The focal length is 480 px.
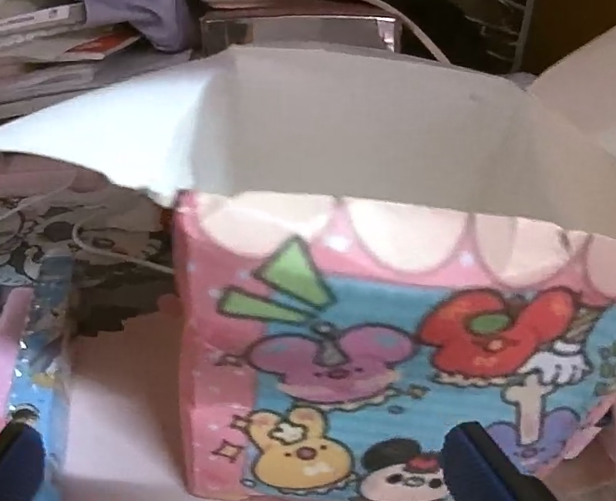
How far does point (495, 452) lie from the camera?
0.092 m

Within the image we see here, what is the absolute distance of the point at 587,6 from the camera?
0.496 m

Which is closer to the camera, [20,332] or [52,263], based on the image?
[20,332]

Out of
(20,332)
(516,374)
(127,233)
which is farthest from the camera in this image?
(127,233)

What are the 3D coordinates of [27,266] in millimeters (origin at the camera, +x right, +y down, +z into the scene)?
(-182, 8, 272)

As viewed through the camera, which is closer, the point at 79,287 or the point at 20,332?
the point at 20,332

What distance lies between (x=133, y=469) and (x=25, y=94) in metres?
0.315

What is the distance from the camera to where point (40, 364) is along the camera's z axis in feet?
0.593

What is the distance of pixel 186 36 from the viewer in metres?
0.405

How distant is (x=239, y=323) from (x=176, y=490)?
10.9 centimetres

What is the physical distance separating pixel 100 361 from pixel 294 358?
14.7 centimetres

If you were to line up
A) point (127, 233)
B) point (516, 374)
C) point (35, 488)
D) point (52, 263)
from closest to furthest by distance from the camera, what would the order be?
point (35, 488) < point (516, 374) < point (52, 263) < point (127, 233)

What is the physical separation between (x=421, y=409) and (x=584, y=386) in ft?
0.171

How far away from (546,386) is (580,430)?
0.032 m

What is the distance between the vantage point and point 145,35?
0.403 m

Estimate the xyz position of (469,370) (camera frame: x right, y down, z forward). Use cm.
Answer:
(4.3, 3.1, 11.9)

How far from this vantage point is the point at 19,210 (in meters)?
0.323

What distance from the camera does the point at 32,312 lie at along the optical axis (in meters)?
0.206

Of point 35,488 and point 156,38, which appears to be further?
point 156,38

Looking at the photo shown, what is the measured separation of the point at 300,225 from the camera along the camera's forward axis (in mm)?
99

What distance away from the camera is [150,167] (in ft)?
0.317

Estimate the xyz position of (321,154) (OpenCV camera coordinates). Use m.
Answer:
(0.008, -0.048, 0.237)

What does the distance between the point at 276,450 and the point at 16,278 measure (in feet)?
0.703
